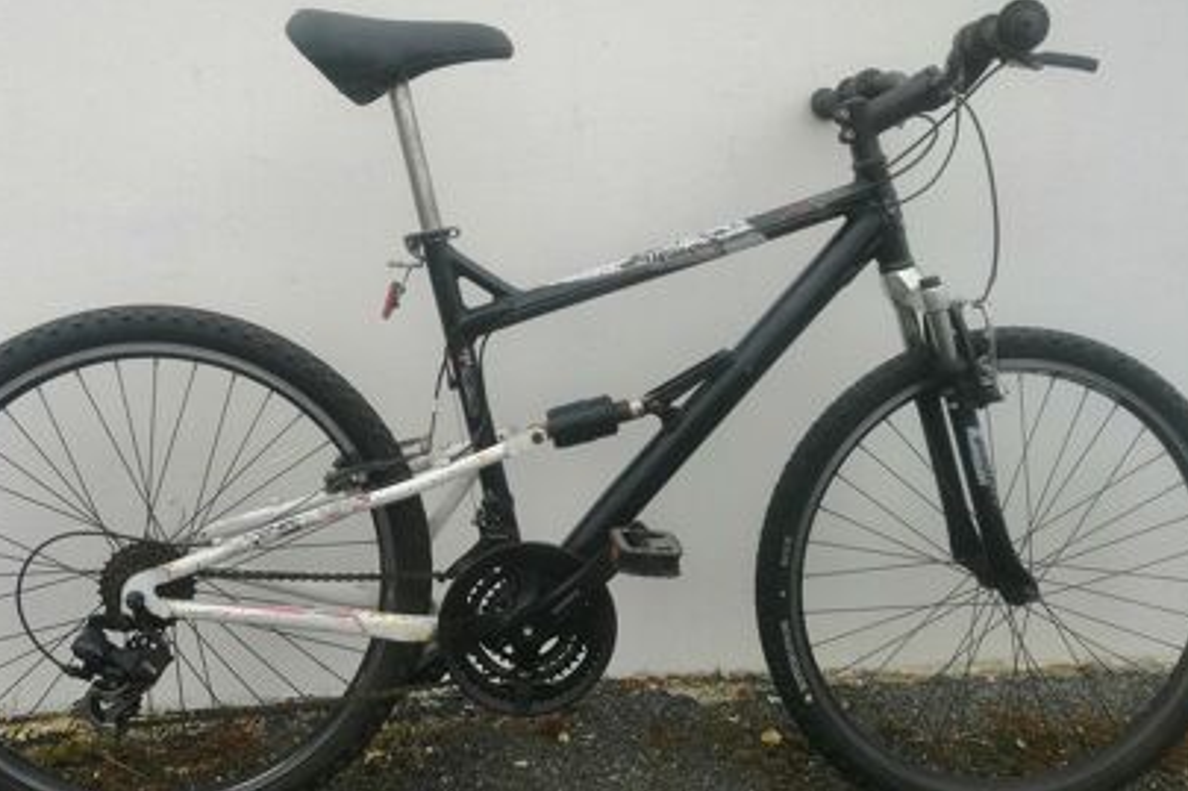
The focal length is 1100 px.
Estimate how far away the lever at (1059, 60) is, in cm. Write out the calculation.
Edges: (1018, 62), (1100, 67)
Actual size ≈ 8.6 cm
Apparent size = √((1100 − 1018)² + (67 − 62)²) = 82 px
Distance = focal length × actual size ÷ apparent size = 1100 × 8.6 ÷ 82 = 115.4 cm
